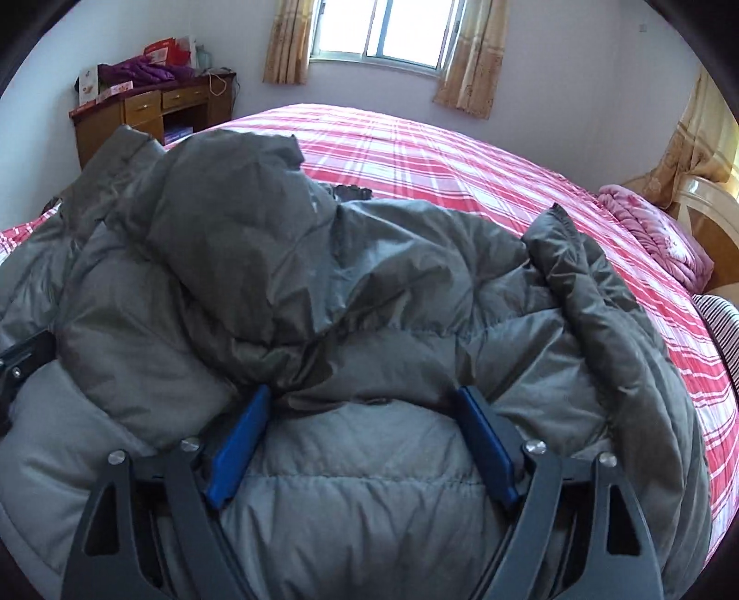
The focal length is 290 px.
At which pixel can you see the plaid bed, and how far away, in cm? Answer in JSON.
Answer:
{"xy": [462, 156], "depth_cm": 55.9}

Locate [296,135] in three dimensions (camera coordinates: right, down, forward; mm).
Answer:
(-125, -350, 463)

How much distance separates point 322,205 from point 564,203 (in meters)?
0.70

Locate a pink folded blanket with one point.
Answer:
(647, 230)

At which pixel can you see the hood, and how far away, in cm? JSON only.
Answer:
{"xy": [240, 221], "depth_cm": 9.3}

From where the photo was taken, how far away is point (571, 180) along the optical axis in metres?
1.54

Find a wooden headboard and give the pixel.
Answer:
[706,213]

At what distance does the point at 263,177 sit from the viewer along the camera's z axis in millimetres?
94

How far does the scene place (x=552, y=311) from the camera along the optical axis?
126 millimetres

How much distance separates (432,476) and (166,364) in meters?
0.10

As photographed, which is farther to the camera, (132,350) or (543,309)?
(543,309)

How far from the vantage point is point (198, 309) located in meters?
0.10

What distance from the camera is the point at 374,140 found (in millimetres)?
518

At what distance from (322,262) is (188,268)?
54mm

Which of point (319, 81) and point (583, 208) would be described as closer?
point (583, 208)

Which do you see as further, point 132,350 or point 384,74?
point 384,74

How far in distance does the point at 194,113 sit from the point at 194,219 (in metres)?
2.11

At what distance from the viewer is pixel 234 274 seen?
0.09 m

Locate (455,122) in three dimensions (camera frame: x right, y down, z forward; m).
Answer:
(0.650, -1.323, 1.541)

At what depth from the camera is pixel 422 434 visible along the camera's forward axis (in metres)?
0.09

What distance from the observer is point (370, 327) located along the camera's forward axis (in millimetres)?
115
